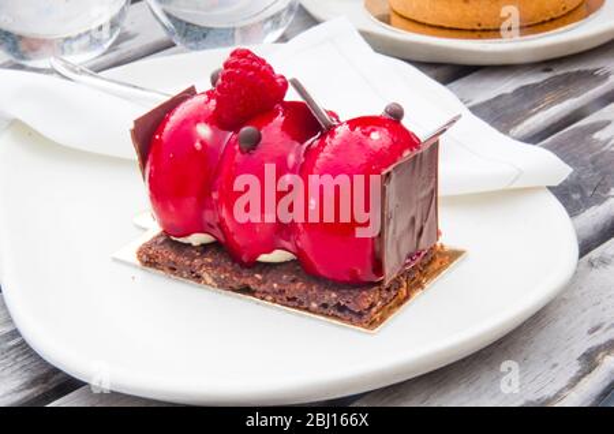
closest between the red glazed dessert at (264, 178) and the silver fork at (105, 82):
The red glazed dessert.
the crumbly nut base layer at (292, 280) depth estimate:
58 cm.
